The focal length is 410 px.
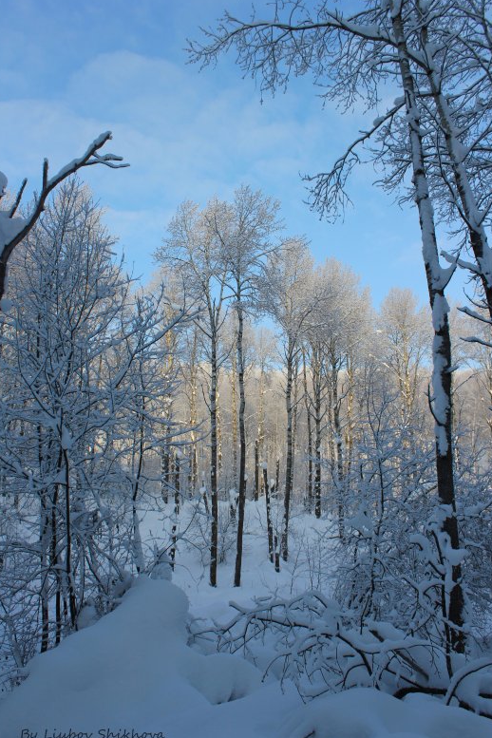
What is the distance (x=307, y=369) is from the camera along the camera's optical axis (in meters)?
19.7

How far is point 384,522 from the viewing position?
5.19 meters

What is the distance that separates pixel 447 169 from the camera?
175 inches

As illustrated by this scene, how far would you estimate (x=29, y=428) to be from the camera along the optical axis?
15.4 ft

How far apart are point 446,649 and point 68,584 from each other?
3.05 meters

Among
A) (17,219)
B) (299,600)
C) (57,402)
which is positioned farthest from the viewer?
(57,402)

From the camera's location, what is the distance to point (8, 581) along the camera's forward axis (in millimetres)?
4113

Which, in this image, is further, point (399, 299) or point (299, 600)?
point (399, 299)

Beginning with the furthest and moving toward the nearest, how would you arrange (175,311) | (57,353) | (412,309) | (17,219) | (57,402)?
(412,309) > (175,311) > (57,353) > (57,402) > (17,219)

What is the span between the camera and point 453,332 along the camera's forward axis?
20.2 m

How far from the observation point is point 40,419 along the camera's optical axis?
3.70m

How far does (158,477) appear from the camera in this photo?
514cm

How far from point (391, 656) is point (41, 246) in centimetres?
533

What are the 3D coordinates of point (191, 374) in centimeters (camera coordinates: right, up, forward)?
(-266, -27, 1993)

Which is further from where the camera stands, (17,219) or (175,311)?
(175,311)

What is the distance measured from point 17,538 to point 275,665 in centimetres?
294

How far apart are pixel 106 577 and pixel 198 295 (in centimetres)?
931

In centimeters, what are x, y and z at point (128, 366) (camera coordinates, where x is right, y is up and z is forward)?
(-124, 3, 433)

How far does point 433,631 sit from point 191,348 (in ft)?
56.4

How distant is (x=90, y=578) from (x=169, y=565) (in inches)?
34.5

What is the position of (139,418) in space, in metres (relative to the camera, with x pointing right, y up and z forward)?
(-1.26, -0.58, 4.81)

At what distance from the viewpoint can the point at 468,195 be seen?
3632 millimetres

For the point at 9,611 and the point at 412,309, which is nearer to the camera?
the point at 9,611
